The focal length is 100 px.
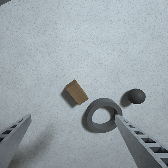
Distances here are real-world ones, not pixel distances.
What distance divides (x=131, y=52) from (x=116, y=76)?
70 mm

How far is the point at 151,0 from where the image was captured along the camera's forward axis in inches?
9.64

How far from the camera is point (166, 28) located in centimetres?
27.2

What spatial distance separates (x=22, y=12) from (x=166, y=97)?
1.476ft

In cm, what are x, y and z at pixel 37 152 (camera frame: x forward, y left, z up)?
(31.2, 15.2, -21.9)

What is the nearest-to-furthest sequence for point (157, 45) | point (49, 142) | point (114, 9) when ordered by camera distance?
point (114, 9), point (157, 45), point (49, 142)

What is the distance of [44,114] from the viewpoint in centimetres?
27.7

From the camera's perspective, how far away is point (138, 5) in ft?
0.794

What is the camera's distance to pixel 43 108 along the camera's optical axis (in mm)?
272

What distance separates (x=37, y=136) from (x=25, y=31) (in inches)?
11.36

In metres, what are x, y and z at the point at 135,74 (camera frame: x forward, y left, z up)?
(0.296, -0.142, 0.025)

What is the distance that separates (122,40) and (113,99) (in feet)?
0.526

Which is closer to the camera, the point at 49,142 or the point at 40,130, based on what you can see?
the point at 40,130

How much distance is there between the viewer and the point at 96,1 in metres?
0.222

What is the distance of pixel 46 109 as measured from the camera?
274mm

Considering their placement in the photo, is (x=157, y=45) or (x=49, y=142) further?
(x=49, y=142)

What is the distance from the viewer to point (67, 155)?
0.340 meters
